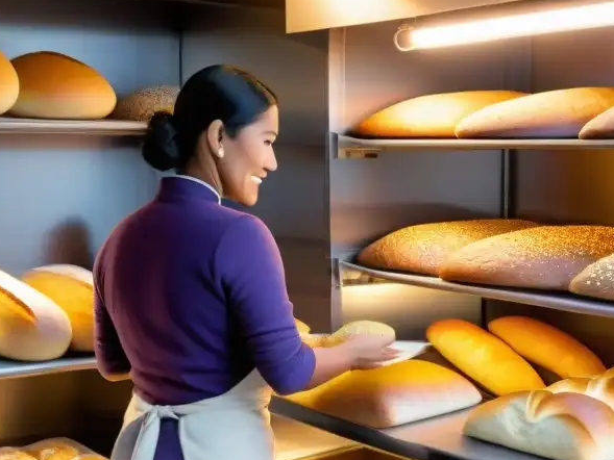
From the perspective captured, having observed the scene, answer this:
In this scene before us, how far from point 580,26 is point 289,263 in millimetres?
940

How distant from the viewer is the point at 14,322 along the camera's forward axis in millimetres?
2092

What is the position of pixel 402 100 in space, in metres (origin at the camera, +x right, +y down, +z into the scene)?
(0.21, -0.28, 2.36)

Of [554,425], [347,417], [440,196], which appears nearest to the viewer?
[554,425]

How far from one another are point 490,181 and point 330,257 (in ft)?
1.61

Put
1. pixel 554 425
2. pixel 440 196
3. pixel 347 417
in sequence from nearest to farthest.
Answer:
pixel 554 425 < pixel 347 417 < pixel 440 196

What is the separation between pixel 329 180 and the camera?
2.29m

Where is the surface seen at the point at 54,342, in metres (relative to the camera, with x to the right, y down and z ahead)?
(-0.50, 0.22, 2.11)

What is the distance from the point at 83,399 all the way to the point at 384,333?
3.12 feet

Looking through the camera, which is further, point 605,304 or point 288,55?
point 288,55

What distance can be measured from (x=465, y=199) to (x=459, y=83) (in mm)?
269

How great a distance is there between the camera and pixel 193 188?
5.93 feet

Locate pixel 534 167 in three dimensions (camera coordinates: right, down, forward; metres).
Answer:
(0.53, -0.15, 2.50)

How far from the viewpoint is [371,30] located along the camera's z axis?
7.54 feet

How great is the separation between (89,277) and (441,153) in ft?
2.76

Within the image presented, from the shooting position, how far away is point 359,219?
233cm

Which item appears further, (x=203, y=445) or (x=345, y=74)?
(x=345, y=74)

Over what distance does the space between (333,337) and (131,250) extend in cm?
48

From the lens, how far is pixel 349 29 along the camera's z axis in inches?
89.1

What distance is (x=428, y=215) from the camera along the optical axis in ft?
8.06

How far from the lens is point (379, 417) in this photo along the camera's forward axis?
2019 mm

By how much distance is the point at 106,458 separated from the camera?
2.49 m
